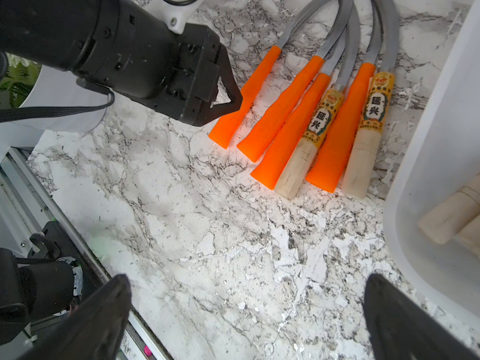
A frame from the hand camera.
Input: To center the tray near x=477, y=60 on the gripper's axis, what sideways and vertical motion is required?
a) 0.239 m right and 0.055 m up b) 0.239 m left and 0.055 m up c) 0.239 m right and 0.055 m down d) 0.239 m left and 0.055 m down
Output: a
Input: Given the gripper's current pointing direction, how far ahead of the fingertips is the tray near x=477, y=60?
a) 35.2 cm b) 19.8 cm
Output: b
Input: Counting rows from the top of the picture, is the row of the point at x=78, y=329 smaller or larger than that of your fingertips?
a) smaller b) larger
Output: b
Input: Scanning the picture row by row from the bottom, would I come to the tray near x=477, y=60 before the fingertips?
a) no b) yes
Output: a
